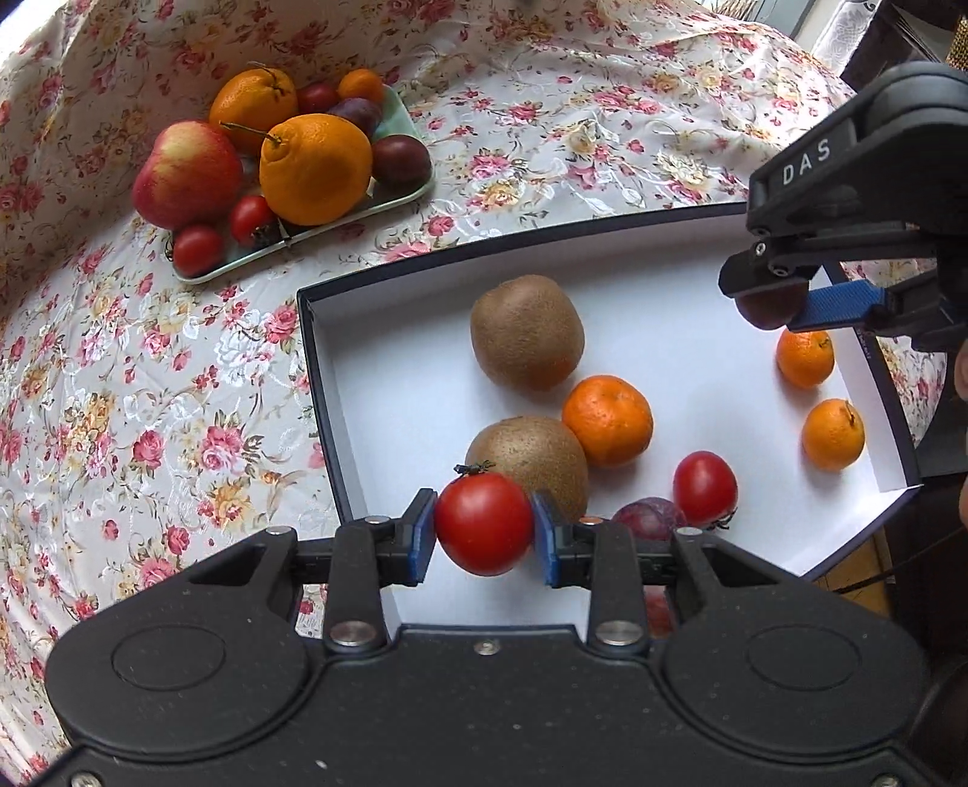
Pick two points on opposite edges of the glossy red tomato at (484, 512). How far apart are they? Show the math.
Physical span: about 3.2 cm
Opposite edges: (484, 472), (484, 576)
Span in the image = 576 - 472 = 104 px
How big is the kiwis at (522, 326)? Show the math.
Physical span: about 5.3 cm
Opposite edges: (501, 284), (553, 388)
Span in the image = sqrt((553 - 501)^2 + (388 - 284)^2) = 116 px
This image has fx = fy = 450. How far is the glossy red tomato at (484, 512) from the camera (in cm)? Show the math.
Depth = focal length * physical span / span in the image = 450 * 3.2 / 104 = 13.8 cm
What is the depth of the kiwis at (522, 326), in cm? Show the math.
Depth = focal length * physical span / span in the image = 450 * 5.3 / 116 = 20.6 cm
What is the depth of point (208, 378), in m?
0.222
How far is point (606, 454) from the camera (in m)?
0.194
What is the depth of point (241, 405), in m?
0.218
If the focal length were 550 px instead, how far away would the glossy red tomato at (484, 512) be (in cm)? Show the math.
Depth = focal length * physical span / span in the image = 550 * 3.2 / 104 = 16.9 cm
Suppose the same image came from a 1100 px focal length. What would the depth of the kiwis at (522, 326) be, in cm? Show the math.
Depth = focal length * physical span / span in the image = 1100 * 5.3 / 116 = 50.3 cm
